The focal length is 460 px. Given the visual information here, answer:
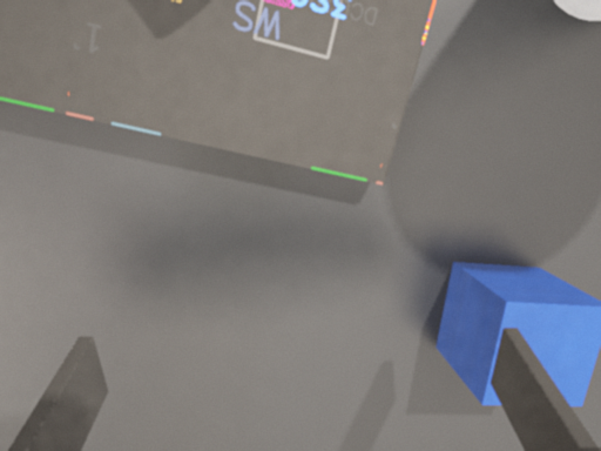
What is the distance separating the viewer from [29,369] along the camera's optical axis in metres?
0.16

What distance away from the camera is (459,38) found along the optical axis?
148 millimetres

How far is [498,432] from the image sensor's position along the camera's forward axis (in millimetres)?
192

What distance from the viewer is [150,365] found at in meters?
0.16

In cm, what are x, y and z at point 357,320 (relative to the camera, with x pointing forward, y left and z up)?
(17.0, -2.1, -3.5)

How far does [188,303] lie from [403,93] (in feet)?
0.33

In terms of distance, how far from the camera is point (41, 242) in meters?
0.15

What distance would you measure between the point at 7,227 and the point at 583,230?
202 mm

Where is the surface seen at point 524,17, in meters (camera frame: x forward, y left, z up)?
(0.149, -0.073, 0.068)

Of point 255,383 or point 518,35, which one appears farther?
point 255,383

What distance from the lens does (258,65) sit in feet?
0.42

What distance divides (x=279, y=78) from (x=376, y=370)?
0.11 meters

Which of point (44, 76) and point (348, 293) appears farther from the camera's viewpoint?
point (348, 293)

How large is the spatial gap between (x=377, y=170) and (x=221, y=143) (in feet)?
0.16

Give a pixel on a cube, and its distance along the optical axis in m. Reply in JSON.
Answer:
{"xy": [528, 308], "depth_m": 0.137}

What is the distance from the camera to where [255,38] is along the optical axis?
12.7cm

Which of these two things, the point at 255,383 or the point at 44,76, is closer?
the point at 44,76

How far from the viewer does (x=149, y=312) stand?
0.520 ft
